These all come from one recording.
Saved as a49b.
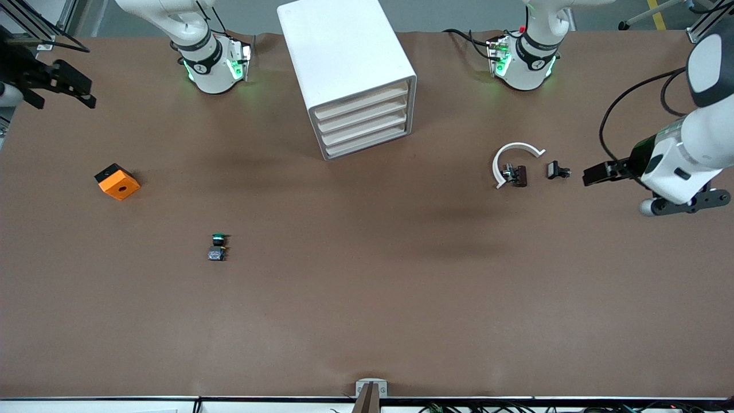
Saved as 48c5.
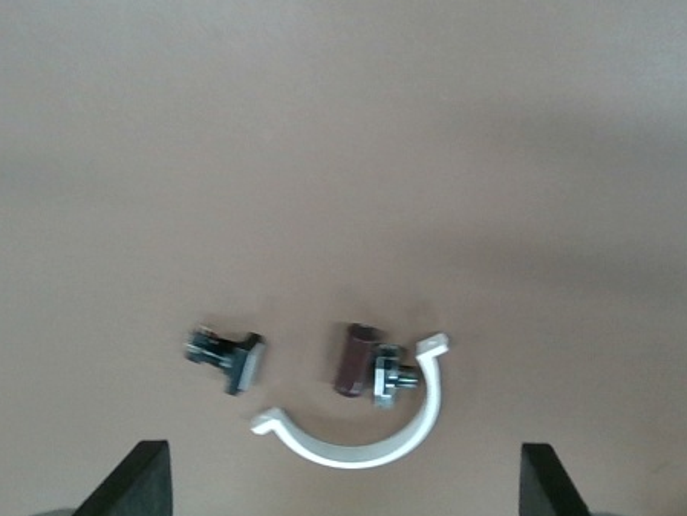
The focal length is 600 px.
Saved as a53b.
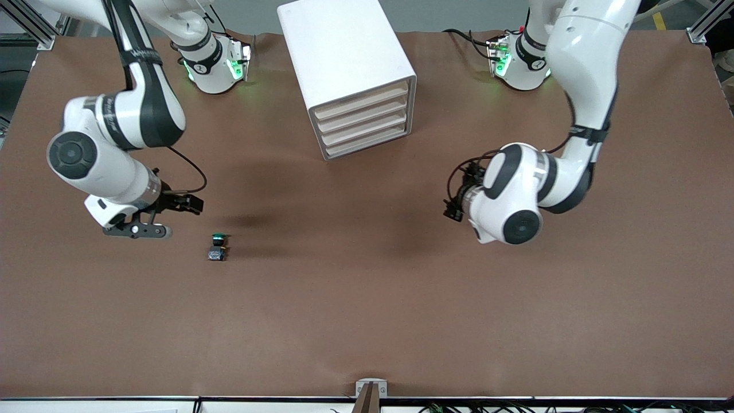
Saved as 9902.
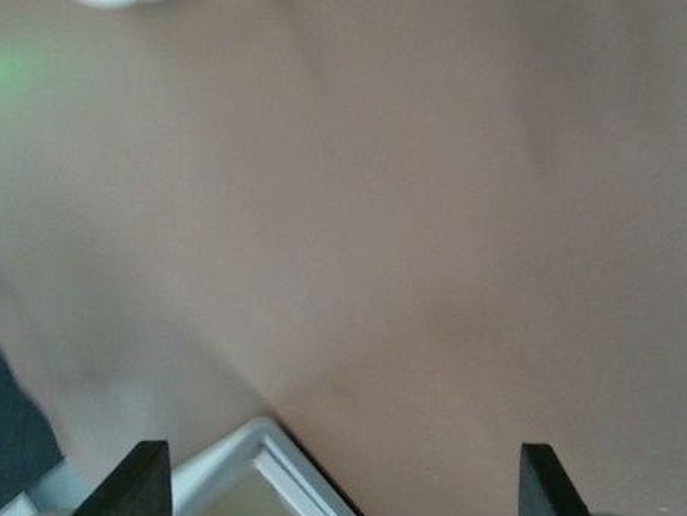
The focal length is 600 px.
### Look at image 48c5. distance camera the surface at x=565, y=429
0.565 m

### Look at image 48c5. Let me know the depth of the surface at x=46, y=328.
0.562 m

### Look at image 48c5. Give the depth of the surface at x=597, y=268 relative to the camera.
0.507 m

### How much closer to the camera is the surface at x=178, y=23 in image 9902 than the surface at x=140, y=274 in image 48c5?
0.241 m

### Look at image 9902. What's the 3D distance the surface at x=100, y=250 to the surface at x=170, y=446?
0.204 m

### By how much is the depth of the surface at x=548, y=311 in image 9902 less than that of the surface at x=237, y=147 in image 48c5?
0.240 m

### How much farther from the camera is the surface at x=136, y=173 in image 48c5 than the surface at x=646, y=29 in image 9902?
0.325 m

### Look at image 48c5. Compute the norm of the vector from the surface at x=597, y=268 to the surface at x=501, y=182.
0.118 m

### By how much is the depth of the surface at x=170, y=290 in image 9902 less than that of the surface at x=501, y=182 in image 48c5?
0.066 m

